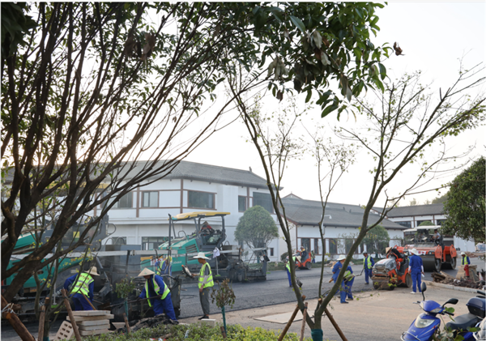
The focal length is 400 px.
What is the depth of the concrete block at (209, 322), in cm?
827.3
